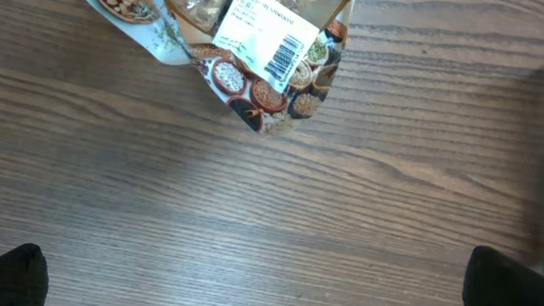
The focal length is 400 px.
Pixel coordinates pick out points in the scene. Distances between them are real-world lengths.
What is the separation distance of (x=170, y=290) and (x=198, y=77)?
0.524ft

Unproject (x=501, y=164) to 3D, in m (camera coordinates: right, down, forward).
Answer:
(0.174, 0.008, 0.310)

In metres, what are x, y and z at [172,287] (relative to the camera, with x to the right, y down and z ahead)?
(-0.074, 0.099, 0.297)

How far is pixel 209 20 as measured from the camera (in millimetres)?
197

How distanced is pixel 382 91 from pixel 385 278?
0.496 ft

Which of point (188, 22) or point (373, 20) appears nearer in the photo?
point (188, 22)

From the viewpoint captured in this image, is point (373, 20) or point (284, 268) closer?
point (373, 20)

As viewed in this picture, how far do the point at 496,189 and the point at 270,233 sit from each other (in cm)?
17.8

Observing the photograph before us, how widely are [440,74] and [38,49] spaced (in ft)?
0.86

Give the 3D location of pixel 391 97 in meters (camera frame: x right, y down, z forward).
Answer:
(0.082, -0.039, 0.278)

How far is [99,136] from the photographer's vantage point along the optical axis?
25.2cm

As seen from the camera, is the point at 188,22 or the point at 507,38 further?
the point at 507,38

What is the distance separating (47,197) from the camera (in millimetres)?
259

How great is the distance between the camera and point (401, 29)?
0.26 meters

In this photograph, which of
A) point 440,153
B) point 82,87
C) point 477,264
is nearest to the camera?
point 477,264

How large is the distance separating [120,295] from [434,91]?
0.27 m

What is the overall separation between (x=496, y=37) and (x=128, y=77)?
25.0cm

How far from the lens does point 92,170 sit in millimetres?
258

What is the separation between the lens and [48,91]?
237 mm

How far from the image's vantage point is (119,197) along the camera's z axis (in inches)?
10.53

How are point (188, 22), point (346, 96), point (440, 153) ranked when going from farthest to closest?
1. point (440, 153)
2. point (346, 96)
3. point (188, 22)

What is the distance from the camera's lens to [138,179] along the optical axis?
0.27 meters

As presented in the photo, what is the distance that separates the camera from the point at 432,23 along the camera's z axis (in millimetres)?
266
